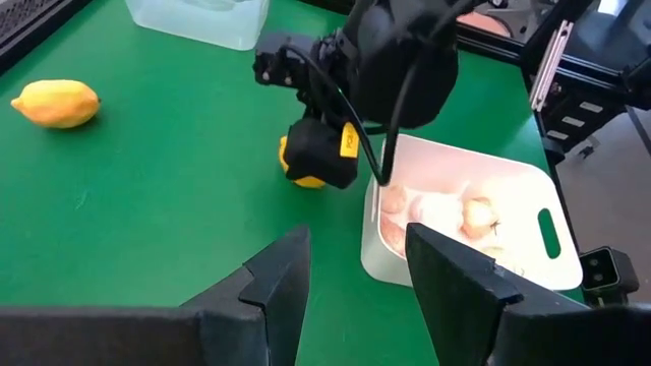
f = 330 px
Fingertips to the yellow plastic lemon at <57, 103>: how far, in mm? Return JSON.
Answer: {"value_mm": 370}
